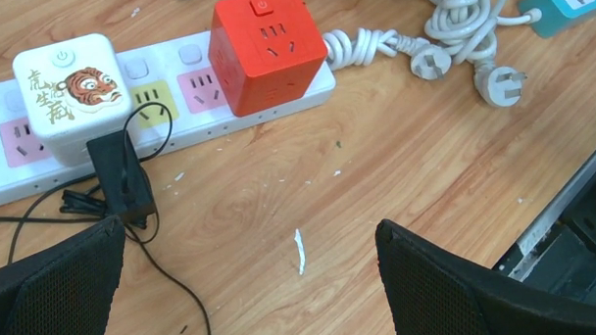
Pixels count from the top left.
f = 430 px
Question: Is a finger opening of 10 cm wide enough for the tiger cube located at (67, 71)?
(a) No
(b) Yes
Answer: b

Question: Would moving the tiger cube located at (67, 71) left or right bring it to the horizontal centre of the image?
(a) left
(b) right
Answer: b

